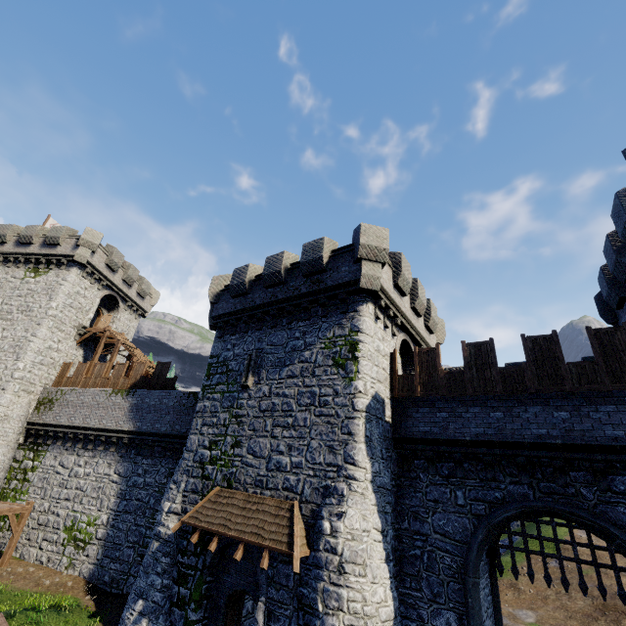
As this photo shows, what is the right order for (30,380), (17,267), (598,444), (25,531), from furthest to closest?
(17,267) > (30,380) > (25,531) > (598,444)

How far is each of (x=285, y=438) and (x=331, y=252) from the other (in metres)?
8.67

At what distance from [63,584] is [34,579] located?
1.59 metres

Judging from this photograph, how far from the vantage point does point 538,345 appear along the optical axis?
1135cm

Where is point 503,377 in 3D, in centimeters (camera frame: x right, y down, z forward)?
(702, 236, 1155)

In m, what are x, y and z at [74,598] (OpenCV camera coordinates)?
(-11.52, 13.79, 15.14)

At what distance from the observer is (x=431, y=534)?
11.3m

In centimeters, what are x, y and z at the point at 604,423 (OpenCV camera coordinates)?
(904, 341, 970)

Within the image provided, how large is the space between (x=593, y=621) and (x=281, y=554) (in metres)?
23.1

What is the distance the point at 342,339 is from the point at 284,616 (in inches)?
365

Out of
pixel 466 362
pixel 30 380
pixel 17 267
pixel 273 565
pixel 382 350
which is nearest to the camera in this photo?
pixel 273 565

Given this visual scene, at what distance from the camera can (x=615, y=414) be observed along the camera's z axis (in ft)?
31.6

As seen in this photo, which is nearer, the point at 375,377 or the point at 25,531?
the point at 375,377

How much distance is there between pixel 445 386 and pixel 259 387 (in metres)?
8.09

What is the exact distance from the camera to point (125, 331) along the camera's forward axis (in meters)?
32.6

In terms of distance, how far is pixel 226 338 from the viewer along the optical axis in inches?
696

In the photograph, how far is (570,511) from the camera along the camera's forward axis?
946cm

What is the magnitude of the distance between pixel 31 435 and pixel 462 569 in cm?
2797

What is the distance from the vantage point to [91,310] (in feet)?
91.5

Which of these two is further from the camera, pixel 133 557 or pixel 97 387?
pixel 97 387

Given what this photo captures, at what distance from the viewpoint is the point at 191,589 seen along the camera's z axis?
12.0 metres

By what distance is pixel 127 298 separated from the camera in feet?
105

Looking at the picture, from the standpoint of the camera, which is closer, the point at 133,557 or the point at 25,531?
the point at 133,557
